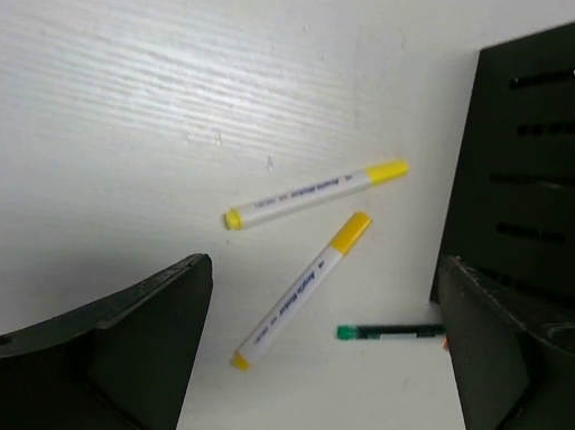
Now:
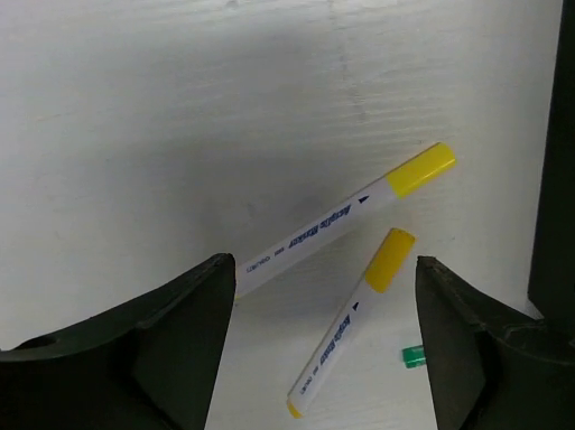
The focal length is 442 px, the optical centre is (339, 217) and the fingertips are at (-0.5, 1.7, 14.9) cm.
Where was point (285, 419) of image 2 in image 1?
[229, 374]
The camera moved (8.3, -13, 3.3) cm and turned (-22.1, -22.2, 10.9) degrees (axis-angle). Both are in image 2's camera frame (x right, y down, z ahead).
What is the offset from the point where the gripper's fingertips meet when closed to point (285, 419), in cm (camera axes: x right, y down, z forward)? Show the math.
Match in image 1: (229, 374)
Lens distortion: small
Corrected for the turn = (229, 374) rotated by (22.1, 22.2, -10.9) degrees = (419, 196)
Shift in y = 196 - 419 = -223 px
Pixels from centre = 196 - 217 = -21 px
Depth = (focal length × move down - pixels from centre × move ahead) / shift = (442 × (-13) - (-21) × 3.3) / (-223) = (-5746 - (-69.3)) / (-223) = -5676.7 / (-223) = 25.5 cm
Right of the camera = (x - centre x) × depth / focal length = (285 - 339) × 25.5 / 442 = -3.1 cm
Down from the camera = (y - centre y) × depth / focal length = (419 - 217) × 25.5 / 442 = 11.7 cm
Offset = (right, down, depth) - fingertips = (-3.1, 11.7, 25.5) - (-0.5, 1.7, 14.9) = (-2.6, 10.0, 10.6) cm
Between the fingers? no
